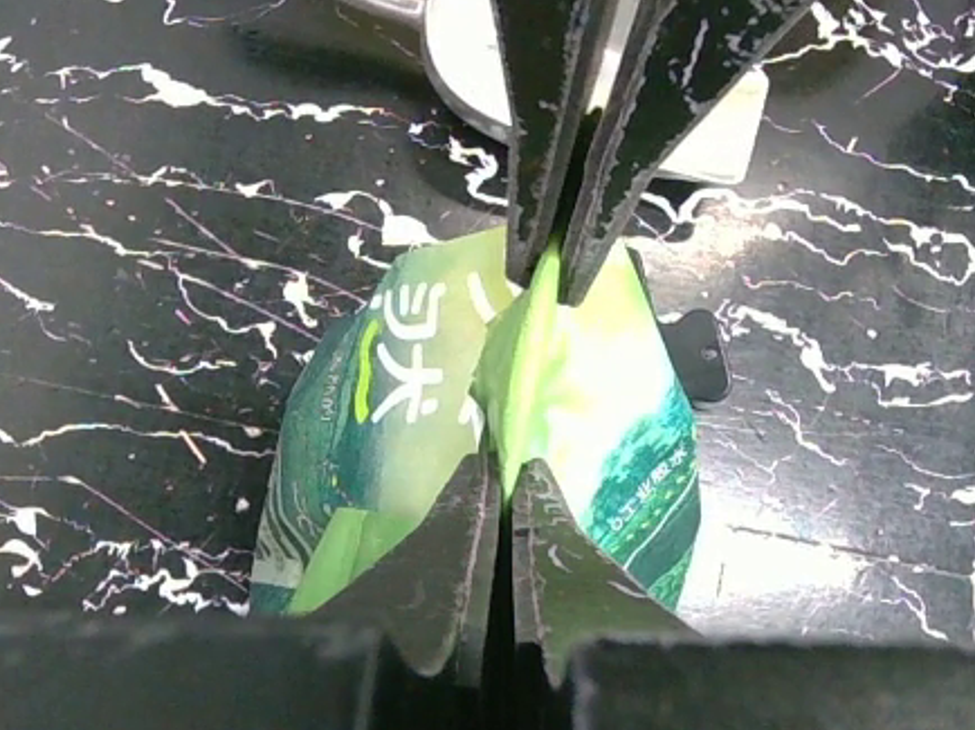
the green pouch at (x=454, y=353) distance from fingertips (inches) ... 1.5
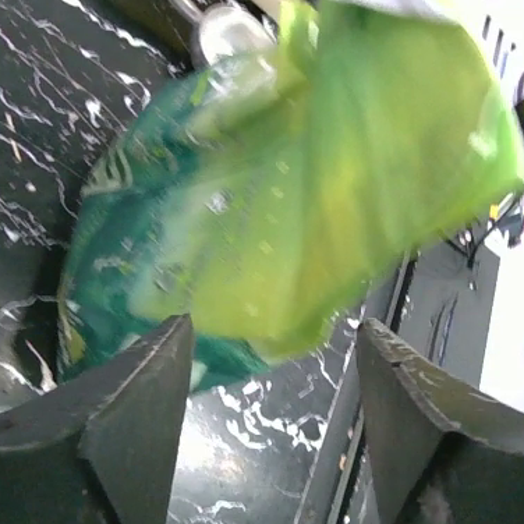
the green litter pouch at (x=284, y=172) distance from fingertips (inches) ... 3.6
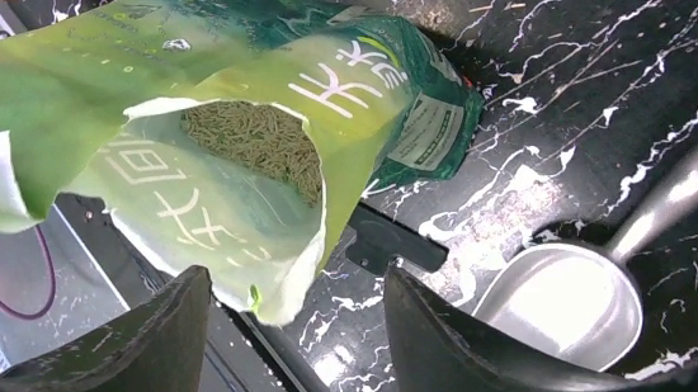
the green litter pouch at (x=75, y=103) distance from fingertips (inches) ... 4.3
